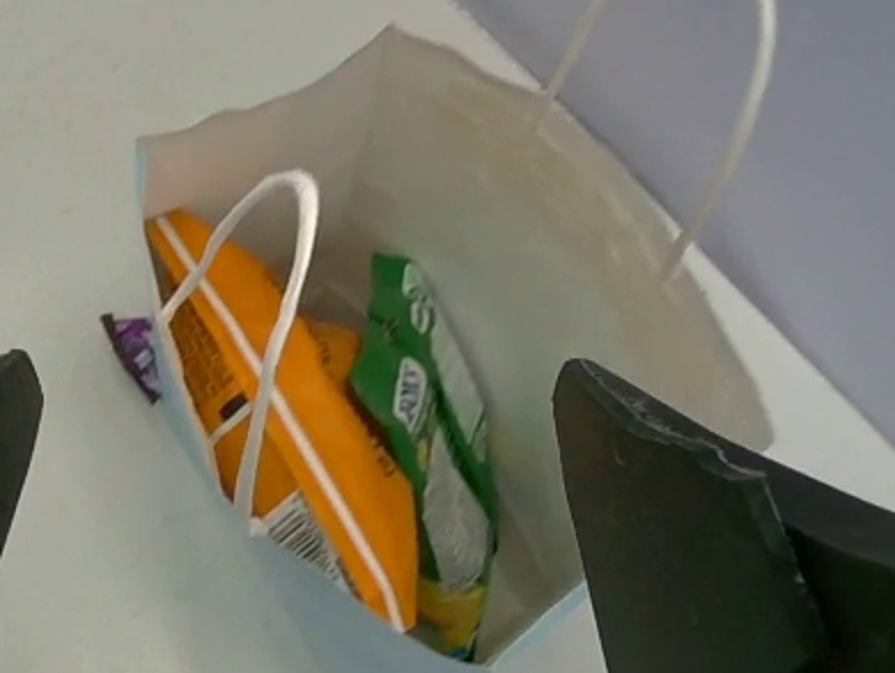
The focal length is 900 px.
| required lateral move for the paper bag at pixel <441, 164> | Right |
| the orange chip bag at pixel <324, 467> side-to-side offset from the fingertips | 0.1 inches to the right |
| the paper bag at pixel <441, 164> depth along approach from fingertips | 7.6 inches |
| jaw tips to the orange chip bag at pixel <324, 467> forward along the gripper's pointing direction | 2.4 inches |
